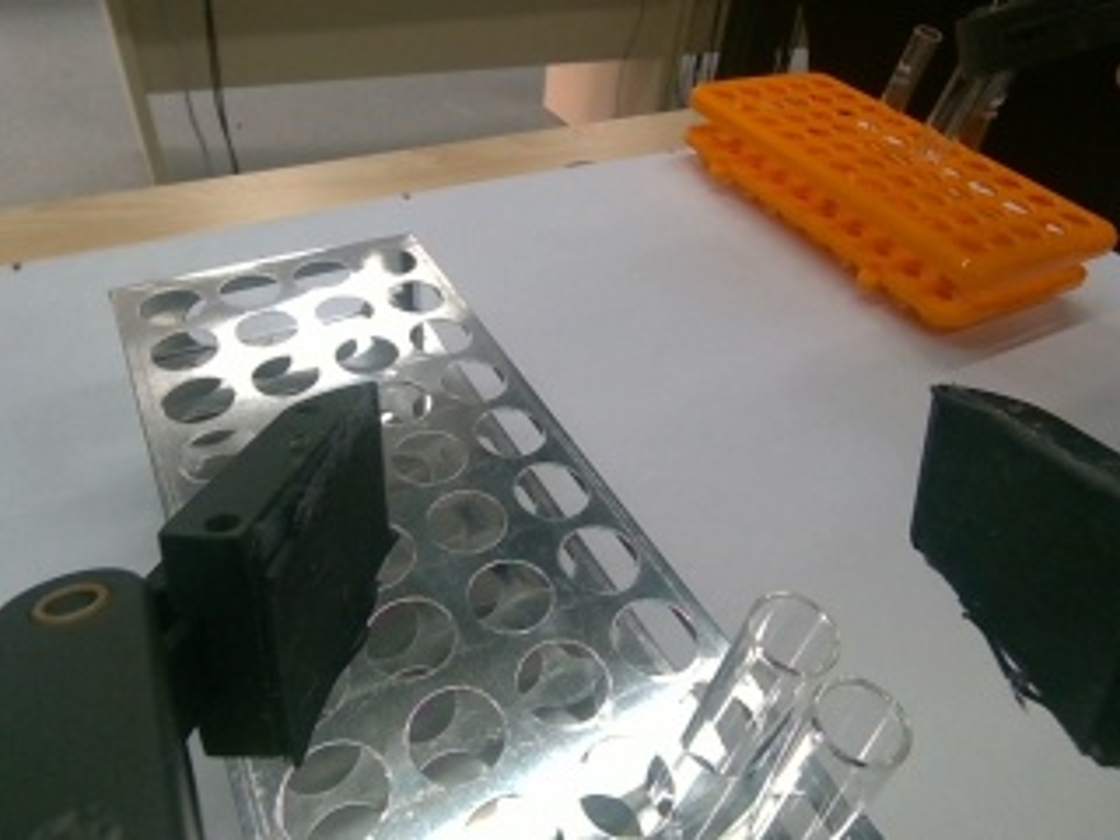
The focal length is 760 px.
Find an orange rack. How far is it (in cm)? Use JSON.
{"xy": [946, 236], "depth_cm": 37.9}
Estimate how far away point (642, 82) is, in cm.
177.4
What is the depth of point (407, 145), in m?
2.087
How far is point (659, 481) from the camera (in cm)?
30.2
